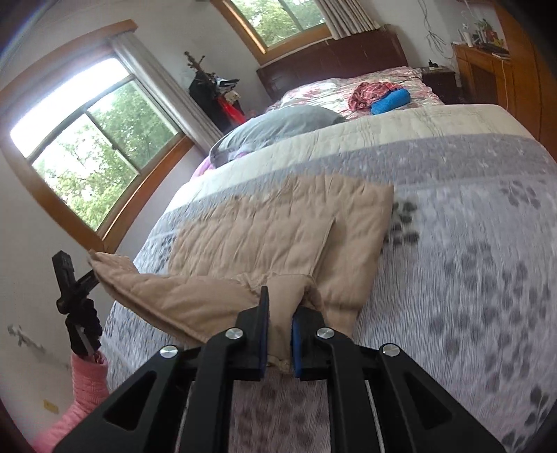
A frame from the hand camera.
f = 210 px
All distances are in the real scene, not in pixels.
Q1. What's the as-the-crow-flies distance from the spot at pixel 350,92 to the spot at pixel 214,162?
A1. Roughly 1.49 m

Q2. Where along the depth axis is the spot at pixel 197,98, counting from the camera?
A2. Roughly 1.85 m

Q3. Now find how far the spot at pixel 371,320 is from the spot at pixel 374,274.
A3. Roughly 0.06 m

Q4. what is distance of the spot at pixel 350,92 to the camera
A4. Roughly 1.62 m

